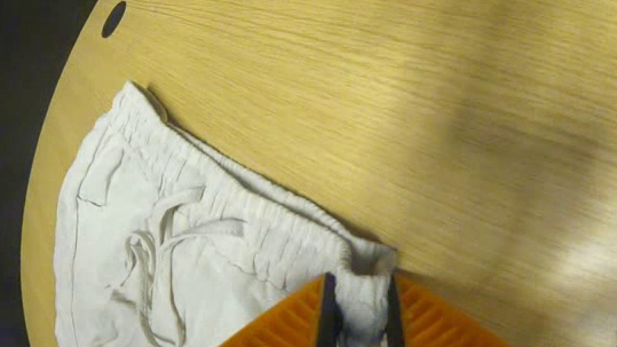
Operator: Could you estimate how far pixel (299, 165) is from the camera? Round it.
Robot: Roughly 18 centimetres.
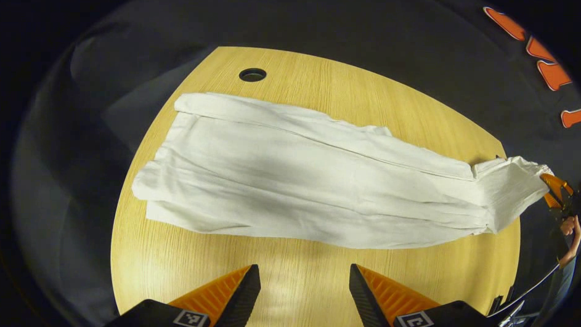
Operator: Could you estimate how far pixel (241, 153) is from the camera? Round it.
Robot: Roughly 27 centimetres.
